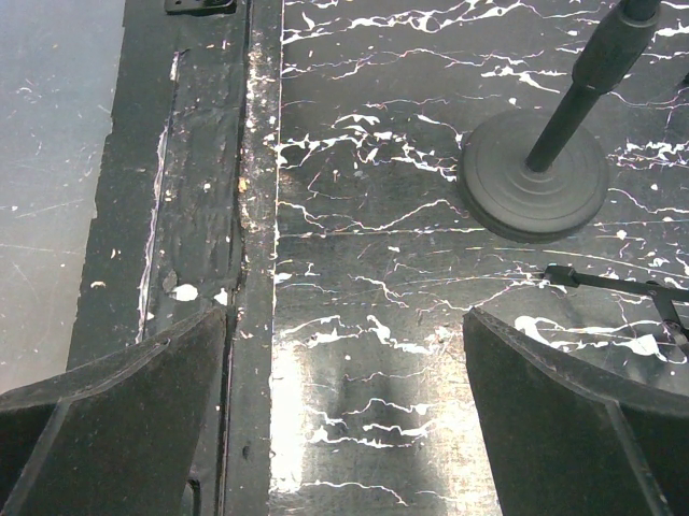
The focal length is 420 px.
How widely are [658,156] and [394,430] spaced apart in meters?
0.29

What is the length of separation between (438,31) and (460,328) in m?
0.27

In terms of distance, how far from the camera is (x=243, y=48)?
39.6 cm

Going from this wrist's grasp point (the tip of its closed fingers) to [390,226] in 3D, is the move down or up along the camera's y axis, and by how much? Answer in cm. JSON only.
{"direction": "up", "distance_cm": 4.7}

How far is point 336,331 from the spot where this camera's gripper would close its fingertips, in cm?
15.5

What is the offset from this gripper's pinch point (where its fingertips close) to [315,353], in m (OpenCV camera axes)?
(-0.019, 0.044, 0.149)

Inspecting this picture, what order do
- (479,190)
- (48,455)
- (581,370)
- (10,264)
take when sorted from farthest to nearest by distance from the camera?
(10,264), (479,190), (581,370), (48,455)

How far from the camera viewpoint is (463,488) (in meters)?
0.26

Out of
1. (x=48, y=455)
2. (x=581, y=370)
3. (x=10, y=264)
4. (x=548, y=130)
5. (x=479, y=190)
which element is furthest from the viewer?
(x=10, y=264)

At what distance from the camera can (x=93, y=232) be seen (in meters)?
0.34

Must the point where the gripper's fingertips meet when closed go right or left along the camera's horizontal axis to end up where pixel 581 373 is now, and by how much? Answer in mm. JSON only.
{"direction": "right", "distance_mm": 51}

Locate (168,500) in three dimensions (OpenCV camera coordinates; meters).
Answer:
(-0.045, 0.060, 0.105)

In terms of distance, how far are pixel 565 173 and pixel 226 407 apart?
11.81 inches

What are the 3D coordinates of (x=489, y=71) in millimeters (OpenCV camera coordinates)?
(124, -164, 359)

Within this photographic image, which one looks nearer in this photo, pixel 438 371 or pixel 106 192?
pixel 438 371

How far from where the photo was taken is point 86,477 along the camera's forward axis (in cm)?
7.2

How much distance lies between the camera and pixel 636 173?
320mm

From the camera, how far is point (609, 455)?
6.7 cm

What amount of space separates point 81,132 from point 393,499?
392 millimetres

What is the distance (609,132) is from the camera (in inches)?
13.08

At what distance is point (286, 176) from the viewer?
34.3 centimetres

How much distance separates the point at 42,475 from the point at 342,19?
0.42 m

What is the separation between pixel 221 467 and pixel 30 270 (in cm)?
22.1

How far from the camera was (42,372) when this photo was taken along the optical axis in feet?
1.01

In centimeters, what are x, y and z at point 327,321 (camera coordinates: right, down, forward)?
(-1.2, 4.3, 30.4)

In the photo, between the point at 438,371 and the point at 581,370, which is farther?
the point at 438,371
